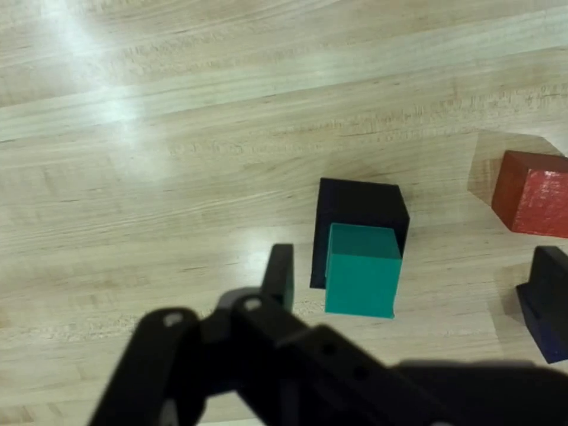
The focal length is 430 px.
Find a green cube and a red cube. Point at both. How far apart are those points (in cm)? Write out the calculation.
Green cube: pixel (363, 270), depth ≈ 27.0 cm
Red cube: pixel (544, 184), depth ≈ 30.9 cm
Offset in the image plane ≈ 14.3 cm
Depth offset = 30.9 - 27.0 = 3.9 cm
Distance = sqrt(offset in the image plane^2 + depth offset^2) = sqrt(14.3^2 + 3.9^2) = 14.8 cm
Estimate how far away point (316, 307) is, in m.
0.426
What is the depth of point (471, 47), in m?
0.323
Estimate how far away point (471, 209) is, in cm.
37.6
